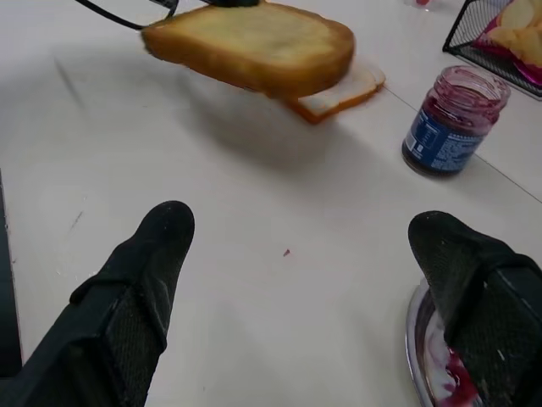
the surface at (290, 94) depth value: 10.1 inches
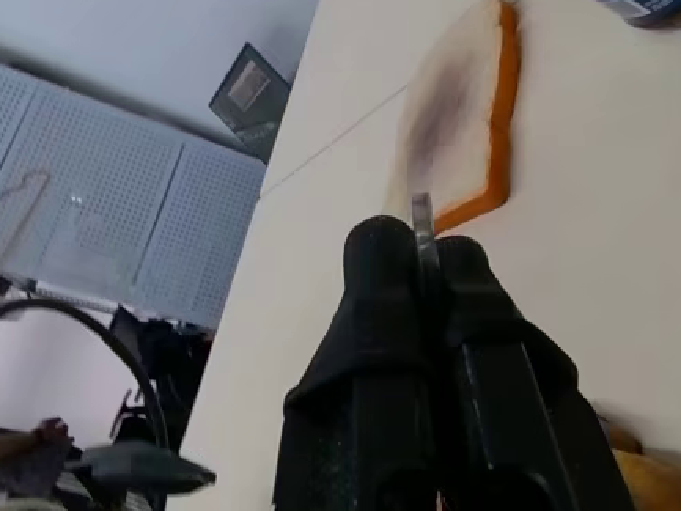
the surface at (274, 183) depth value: 27.3 inches
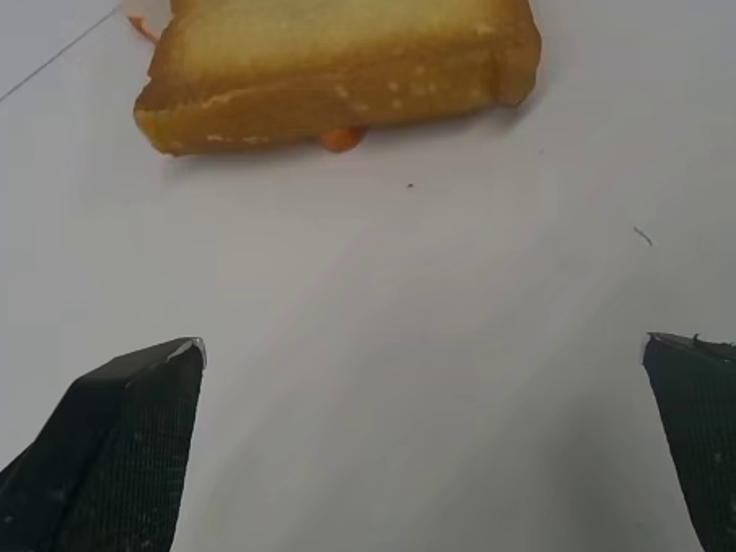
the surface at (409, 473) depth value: 5.6 inches
